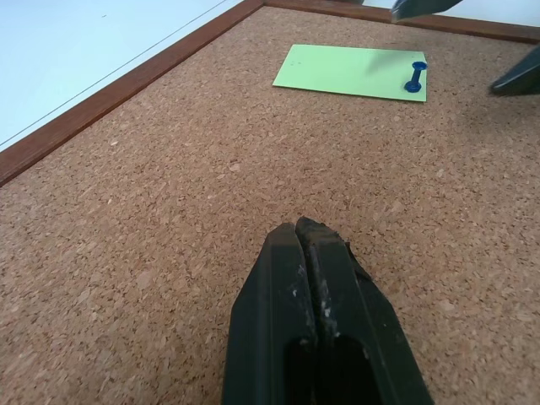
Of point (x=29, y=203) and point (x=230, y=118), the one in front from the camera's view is point (x=29, y=203).
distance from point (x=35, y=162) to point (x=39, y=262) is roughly 6.2 cm
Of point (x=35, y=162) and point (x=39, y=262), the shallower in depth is point (x=39, y=262).
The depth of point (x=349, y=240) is 11.1 cm.
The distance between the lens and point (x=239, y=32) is 22.2 cm.
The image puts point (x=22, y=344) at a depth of 9.5 cm.
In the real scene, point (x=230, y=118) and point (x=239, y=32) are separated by 9.9 cm, point to point.
